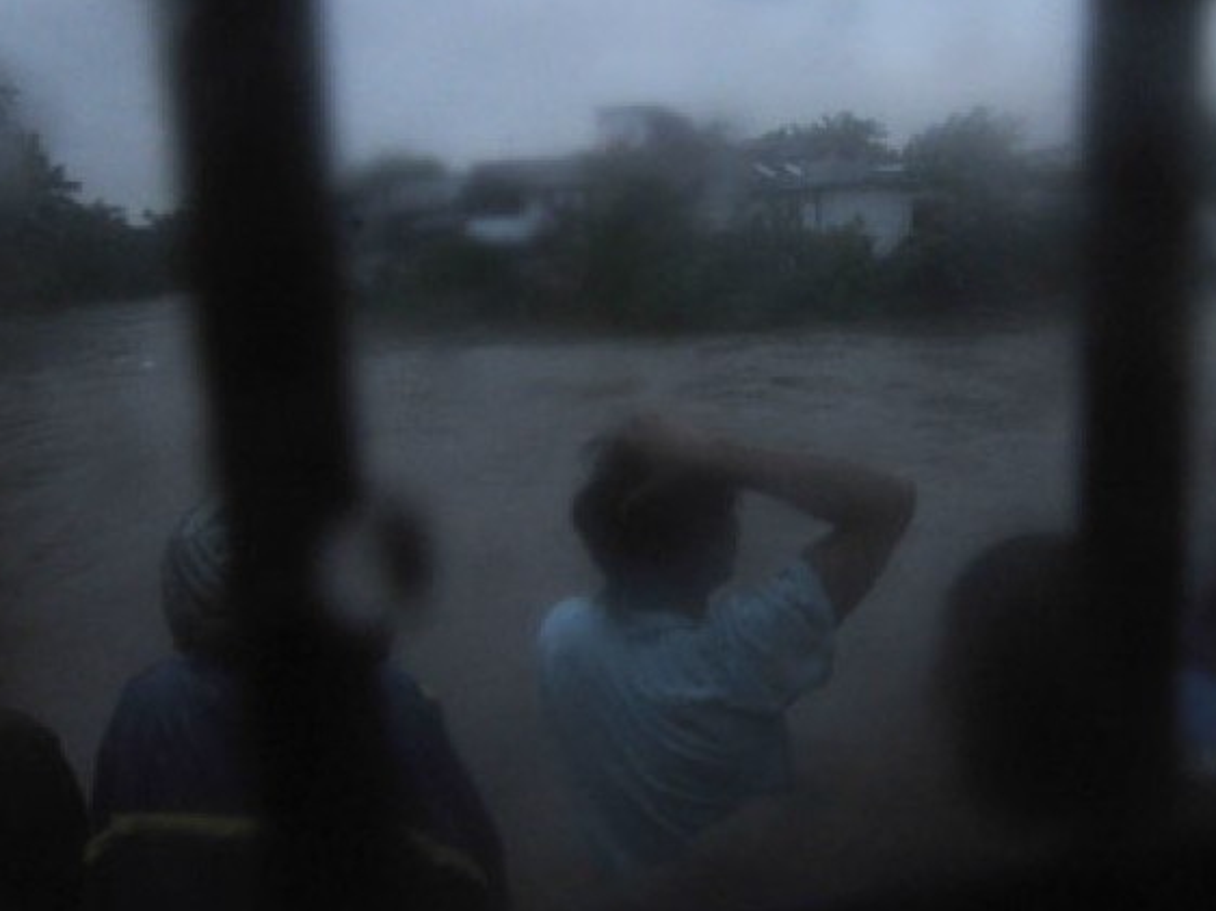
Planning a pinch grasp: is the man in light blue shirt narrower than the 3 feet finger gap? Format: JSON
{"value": true}

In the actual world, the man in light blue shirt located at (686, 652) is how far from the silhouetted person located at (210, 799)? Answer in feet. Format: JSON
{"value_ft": 2.2}

